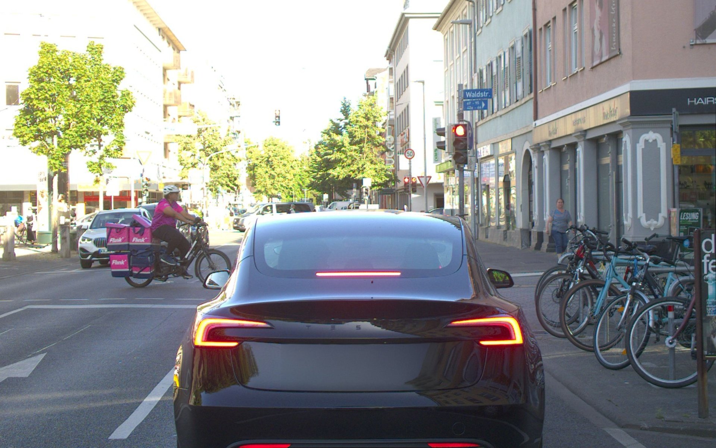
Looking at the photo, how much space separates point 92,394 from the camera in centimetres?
1014

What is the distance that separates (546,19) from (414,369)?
114ft

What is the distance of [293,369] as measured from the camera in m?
5.74

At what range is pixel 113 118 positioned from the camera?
53.2 m

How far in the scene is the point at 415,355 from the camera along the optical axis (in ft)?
18.7

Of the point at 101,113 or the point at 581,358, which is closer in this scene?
the point at 581,358

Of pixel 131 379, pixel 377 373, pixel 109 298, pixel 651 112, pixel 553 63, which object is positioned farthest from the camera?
pixel 553 63

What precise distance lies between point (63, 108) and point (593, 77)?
19601 mm

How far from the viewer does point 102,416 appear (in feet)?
29.9

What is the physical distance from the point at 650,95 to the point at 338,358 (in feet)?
74.0

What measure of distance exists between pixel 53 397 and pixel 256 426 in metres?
5.00

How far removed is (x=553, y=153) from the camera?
38993 mm

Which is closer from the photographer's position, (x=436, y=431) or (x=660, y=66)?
(x=436, y=431)

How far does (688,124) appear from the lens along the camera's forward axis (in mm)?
25070

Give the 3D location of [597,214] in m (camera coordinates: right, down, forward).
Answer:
(6.12, -0.14, 32.33)

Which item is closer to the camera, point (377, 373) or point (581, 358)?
point (377, 373)

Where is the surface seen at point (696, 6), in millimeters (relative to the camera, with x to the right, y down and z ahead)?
(7169, -4439, 26893)

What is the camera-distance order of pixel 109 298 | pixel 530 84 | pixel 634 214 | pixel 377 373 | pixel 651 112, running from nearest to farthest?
pixel 377 373 → pixel 109 298 → pixel 651 112 → pixel 634 214 → pixel 530 84

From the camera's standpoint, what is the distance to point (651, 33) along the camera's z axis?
89.2 feet

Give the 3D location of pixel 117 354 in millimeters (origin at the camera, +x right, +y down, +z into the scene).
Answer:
(-2416, 1358, 12969)

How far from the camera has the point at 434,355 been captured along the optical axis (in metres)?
5.71

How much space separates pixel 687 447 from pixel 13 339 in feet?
30.5

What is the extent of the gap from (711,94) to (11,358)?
18.1 meters
